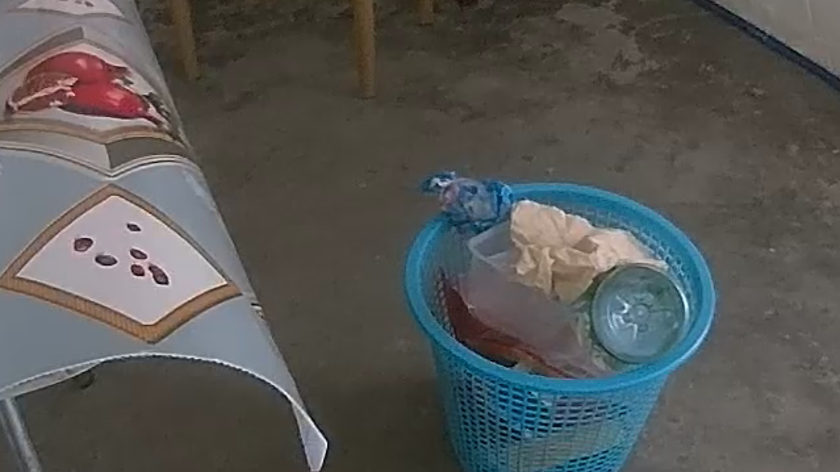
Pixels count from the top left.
Question: Would a person carrying the greenish bottle over to the blue wrapper have to move it toward the right or the left side of the photo?
Answer: left

Question: In terms of width, is the greenish bottle larger than 5 cm? Answer yes or no.
Answer: yes

Question: From the blue plastic basket at (559,418), in which camera directions and by how much does the greenish bottle at (640,313) lie? Left/right, up/down, forward/back please. I need it in centimetres. Use signs: + is left and up and forward.
Answer: [-5.0, +8.2, -4.8]

